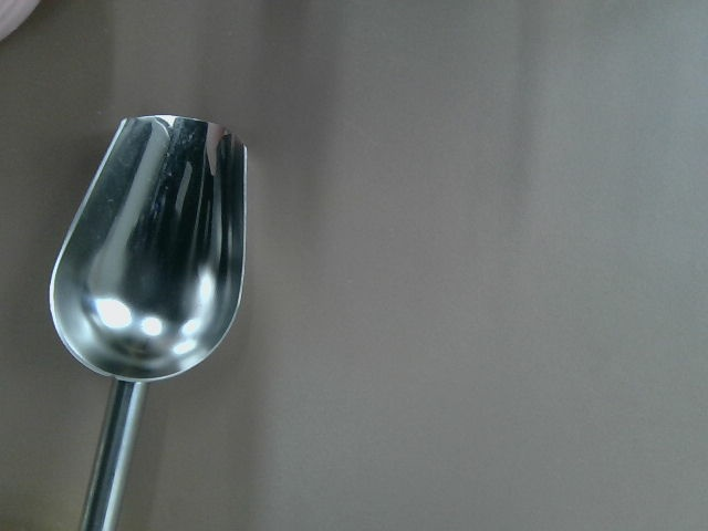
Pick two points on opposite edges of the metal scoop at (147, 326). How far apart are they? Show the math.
Physical size ≈ 8.9 cm
Endpoints: (52, 280), (207, 355)
Size in the image = √((207 - 52)² + (355 - 280)²) = 172 px
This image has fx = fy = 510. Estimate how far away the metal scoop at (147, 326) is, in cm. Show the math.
Distance = focal length · physical size / size in the image = 510 · 8.9 / 172 = 26.4 cm
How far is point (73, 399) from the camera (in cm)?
31.1
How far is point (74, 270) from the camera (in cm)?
26.7
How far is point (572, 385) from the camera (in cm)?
31.9
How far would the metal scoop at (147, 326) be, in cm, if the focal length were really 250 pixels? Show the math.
Distance = focal length · physical size / size in the image = 250 · 8.9 / 172 = 12.9 cm
